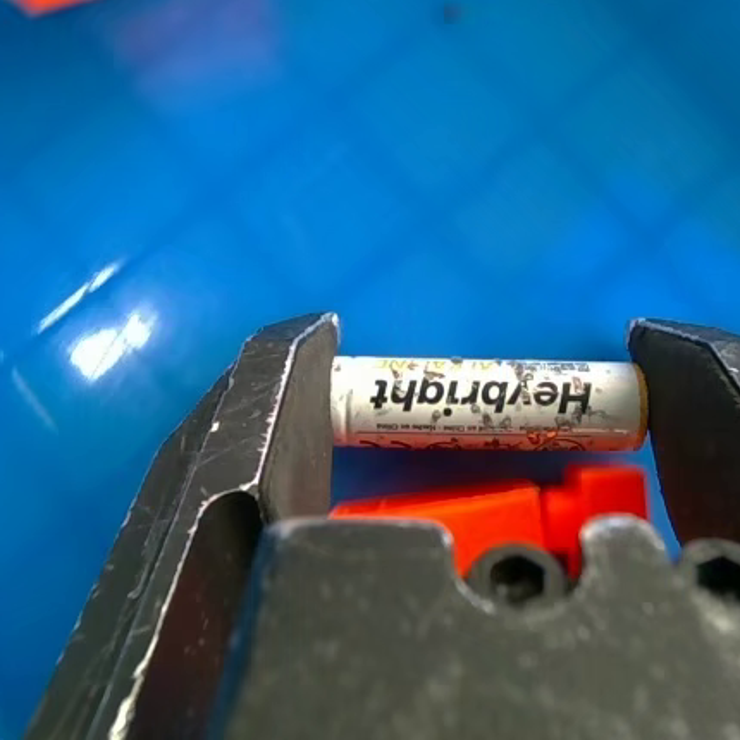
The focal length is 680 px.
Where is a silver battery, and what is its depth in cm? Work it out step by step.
Pixel: (487, 407)
Edges: (487, 447), (488, 360)
Apparent size = √((488 − 487)² + (447 − 360)²) = 87 px
Real size ≈ 1.3 cm
Distance = focal length × real size / apparent size = 680 × 1.3 / 87 = 10.2 cm
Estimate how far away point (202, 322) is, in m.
0.110
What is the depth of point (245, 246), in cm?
11.2
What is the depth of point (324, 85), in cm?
11.7
